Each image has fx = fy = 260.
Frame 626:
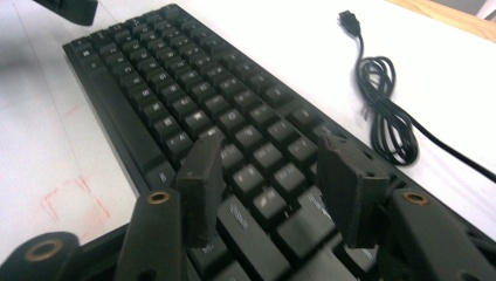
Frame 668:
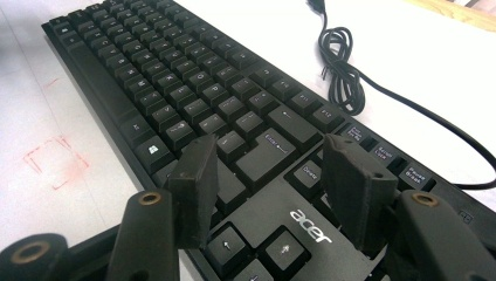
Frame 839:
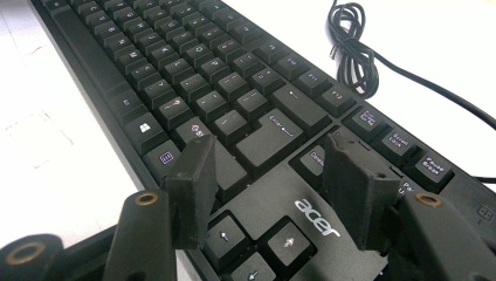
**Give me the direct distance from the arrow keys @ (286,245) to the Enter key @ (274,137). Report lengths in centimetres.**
5.3

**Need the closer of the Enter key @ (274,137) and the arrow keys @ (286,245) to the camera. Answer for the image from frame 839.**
arrow keys

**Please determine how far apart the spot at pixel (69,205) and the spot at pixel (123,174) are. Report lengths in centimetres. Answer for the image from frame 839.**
3.0

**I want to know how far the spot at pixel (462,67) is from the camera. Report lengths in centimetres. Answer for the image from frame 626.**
24.1

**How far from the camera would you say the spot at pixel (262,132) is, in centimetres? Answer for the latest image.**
13.4

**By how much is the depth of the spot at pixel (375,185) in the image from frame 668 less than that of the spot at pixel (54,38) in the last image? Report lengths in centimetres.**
12.3

